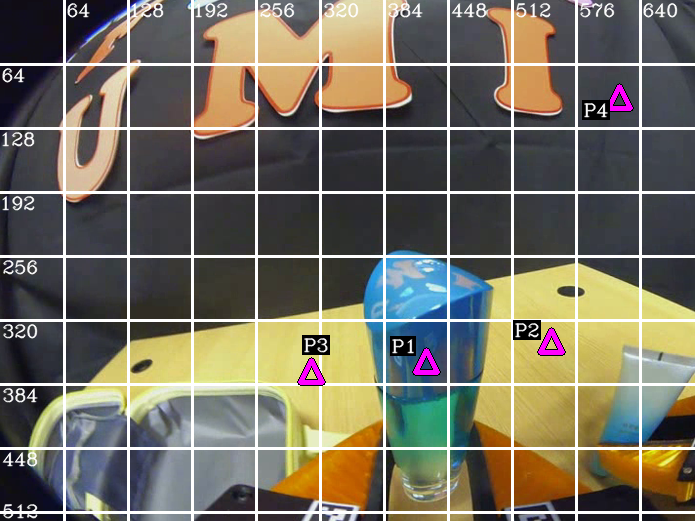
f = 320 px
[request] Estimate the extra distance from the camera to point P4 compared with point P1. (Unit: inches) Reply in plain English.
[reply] About 14.1 in further away.
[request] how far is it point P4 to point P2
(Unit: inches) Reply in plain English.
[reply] Straight line: 27.2 in.
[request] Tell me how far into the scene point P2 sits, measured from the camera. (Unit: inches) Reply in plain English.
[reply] 14.1 in or so.
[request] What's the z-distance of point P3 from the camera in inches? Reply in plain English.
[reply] 16.9 in.
